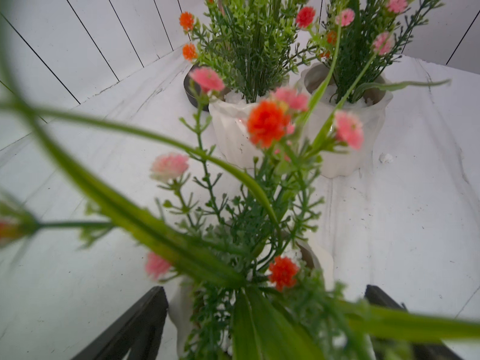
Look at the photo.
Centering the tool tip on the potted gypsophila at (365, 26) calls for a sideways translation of 3 inches right.
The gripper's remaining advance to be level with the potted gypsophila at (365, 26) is 4 inches.
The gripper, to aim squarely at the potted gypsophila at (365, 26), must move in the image up.
